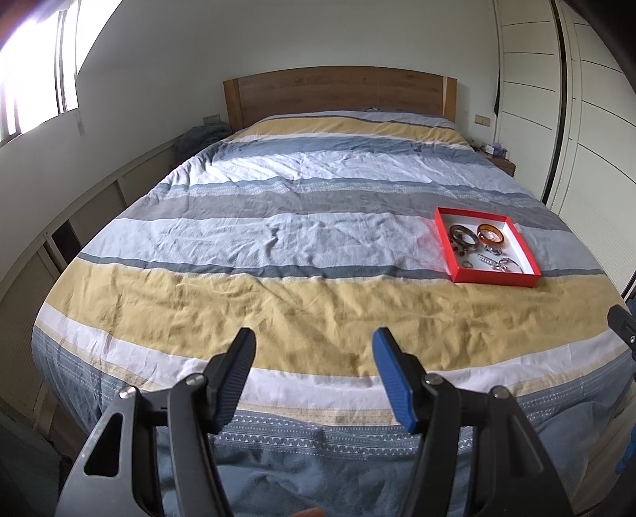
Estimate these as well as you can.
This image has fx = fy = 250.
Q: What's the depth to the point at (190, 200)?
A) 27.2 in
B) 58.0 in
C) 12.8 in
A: A)
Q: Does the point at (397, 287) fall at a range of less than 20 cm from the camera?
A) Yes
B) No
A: B)
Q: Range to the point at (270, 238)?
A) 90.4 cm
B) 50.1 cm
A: B)
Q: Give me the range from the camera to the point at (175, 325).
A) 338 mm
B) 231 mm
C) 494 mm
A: A)
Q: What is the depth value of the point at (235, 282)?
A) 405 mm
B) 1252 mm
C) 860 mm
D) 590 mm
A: A)
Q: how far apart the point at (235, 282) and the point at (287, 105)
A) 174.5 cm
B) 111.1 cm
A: A)
